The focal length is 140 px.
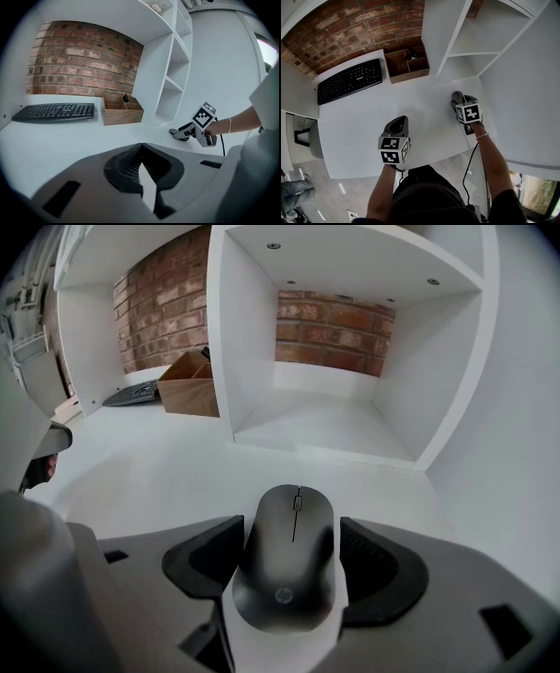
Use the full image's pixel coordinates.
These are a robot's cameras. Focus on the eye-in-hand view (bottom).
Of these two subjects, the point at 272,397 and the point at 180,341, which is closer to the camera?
the point at 272,397

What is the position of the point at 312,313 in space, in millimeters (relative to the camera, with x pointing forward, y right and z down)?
(289, 81, -355)

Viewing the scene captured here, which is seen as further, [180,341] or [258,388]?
[180,341]

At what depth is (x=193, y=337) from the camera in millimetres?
376

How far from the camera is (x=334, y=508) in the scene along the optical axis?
0.127 metres

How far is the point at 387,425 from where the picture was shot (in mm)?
229

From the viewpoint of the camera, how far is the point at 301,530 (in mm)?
87

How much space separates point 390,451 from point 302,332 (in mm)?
368

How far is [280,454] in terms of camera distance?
0.182 meters

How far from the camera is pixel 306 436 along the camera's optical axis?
19.2 centimetres

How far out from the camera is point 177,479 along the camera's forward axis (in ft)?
0.480

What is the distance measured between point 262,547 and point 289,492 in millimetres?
44

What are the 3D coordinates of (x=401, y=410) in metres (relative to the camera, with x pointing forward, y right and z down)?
(0.200, 0.208, -0.066)

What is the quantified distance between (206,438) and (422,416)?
1.037ft

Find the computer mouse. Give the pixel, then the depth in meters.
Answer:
(288,572), 0.066 meters

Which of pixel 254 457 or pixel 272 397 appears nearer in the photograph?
pixel 254 457

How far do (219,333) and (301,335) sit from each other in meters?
0.317

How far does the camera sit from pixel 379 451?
0.173m
